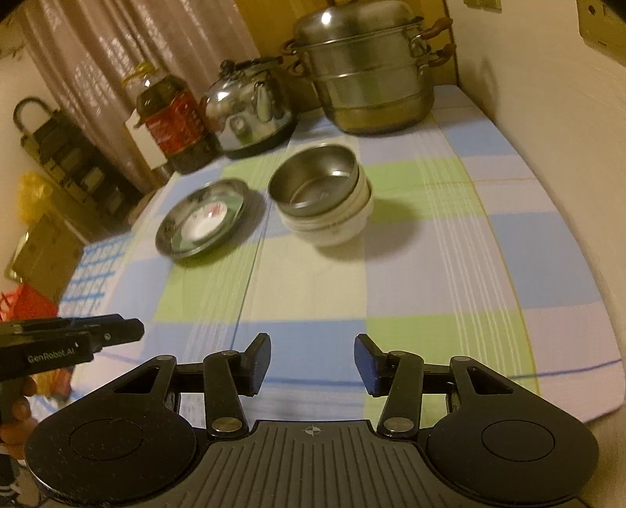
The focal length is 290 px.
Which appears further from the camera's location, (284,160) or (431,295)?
(284,160)

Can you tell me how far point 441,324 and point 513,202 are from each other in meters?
0.226

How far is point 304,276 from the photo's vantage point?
0.388 m

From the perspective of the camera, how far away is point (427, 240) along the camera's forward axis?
1.170ft

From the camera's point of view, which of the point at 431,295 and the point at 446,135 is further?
the point at 446,135

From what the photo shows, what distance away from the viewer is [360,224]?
0.346 metres

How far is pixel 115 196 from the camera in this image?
2.057 meters

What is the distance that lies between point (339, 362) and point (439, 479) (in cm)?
26.6

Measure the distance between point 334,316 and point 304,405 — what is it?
0.108 metres

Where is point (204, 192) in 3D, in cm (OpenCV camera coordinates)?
(-23.3, -16.8, 58.7)

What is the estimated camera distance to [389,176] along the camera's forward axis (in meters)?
0.459

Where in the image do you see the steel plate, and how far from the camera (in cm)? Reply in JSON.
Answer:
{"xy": [168, 231], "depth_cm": 54.7}

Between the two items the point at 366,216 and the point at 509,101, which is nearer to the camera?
the point at 366,216

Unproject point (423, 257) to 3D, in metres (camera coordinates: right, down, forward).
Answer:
(0.137, -0.015, 0.343)

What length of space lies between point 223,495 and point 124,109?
88.60 inches

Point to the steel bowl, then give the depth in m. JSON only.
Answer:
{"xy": [317, 180], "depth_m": 0.391}

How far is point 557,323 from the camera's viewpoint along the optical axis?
227 mm

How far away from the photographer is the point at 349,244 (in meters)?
0.396

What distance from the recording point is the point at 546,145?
0.989 ft
